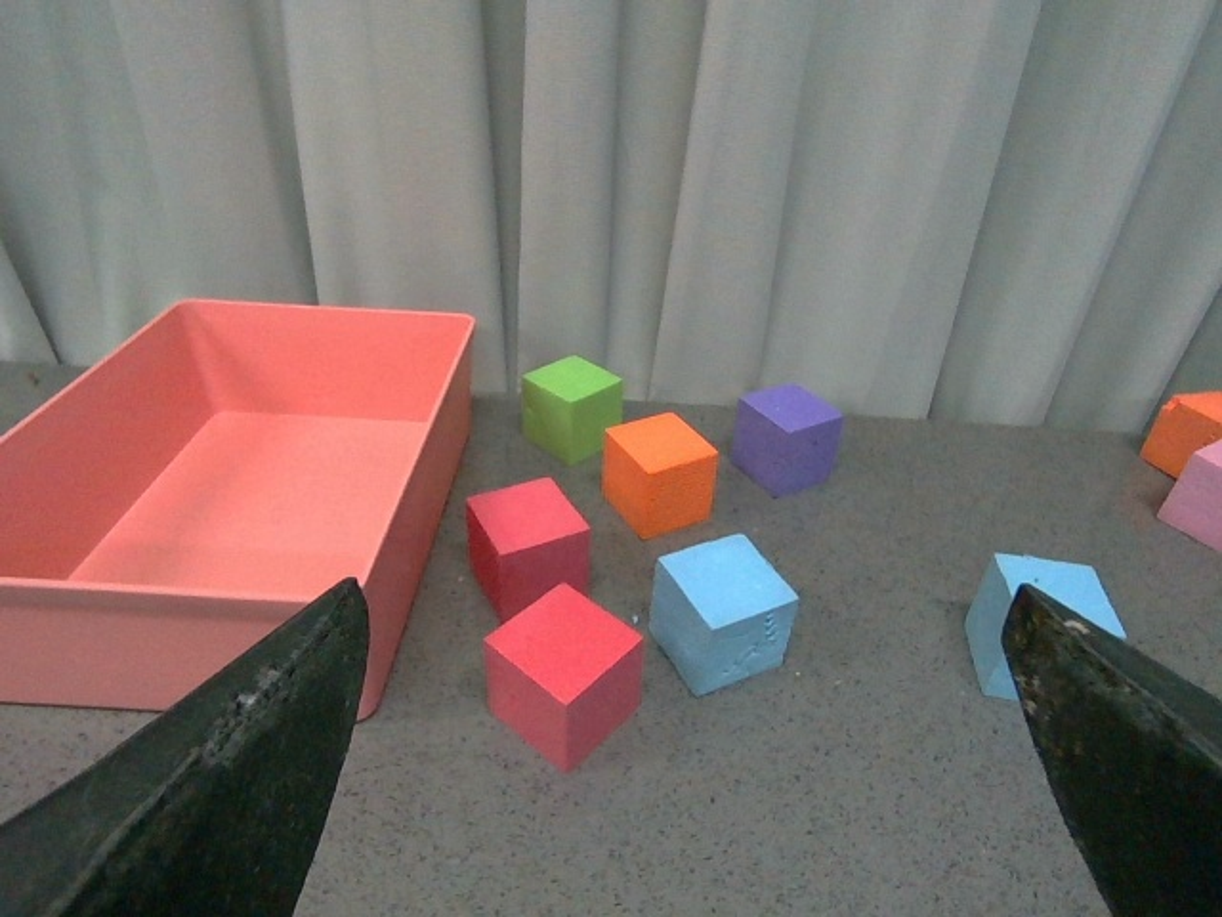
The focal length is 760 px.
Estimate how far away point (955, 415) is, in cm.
73.7
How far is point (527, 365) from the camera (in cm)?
70.6
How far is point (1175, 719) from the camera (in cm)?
7.3
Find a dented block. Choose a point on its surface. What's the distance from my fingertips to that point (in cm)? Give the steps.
Where the fingertips would meet: at (687, 608), depth ~ 10.2 cm
Dented block: at (566, 663), depth ~ 37.5 cm
Ahead = object depth - fingertip depth = 37.5 - 10.2 = 27.3 cm
Right of the fingertips ~ -3.2 cm
Down from the fingertips ~ 7.7 cm
Distance = sqrt(ahead**2 + right**2 + down**2) = sqrt(27.3**2 + (-3.2)**2 + 7.7**2) = 28.5 cm
